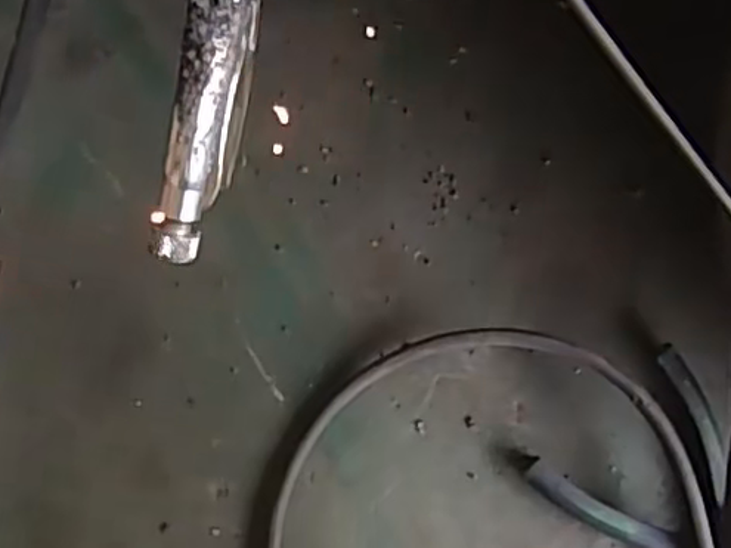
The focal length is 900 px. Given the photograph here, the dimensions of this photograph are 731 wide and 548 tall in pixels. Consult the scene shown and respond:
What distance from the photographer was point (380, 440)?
53.2 centimetres

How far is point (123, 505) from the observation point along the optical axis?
52.1 centimetres

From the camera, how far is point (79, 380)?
53.5 cm

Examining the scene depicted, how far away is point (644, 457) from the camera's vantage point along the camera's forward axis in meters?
0.53

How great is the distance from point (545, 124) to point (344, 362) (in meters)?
0.20

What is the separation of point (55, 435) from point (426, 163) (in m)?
0.28

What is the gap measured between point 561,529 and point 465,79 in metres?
0.28

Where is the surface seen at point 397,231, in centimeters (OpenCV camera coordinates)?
(1.9, -2.5, 55.5)

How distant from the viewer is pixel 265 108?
1.863 ft

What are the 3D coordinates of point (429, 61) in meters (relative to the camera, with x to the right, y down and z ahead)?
(0.039, -0.132, 0.580)

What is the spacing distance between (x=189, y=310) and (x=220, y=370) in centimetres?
4.1

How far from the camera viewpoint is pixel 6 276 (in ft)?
1.76

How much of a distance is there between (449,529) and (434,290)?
14.3cm

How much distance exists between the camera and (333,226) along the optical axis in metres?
0.56

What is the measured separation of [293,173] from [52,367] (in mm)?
187

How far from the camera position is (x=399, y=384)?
537 mm

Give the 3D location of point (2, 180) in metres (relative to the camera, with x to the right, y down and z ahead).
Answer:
(-0.222, -0.056, 0.550)

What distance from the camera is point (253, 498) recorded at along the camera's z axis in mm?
524
